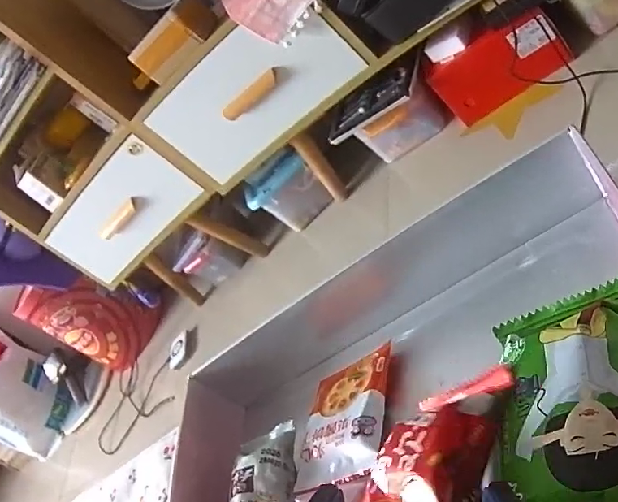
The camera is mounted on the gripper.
(1) Is point (139, 109) more in the foreground than the red snack packet seen at (435, 451)? Reply YES or NO.
Solution: NO
(2) Please compare point (324, 86) and point (131, 445) and say which is nearer to the camera. Tell me briefly.
Solution: Point (324, 86), I think.
(3) Find out if point (156, 123) is farther than 260 cm from the camera
Reply YES or NO.
Solution: NO
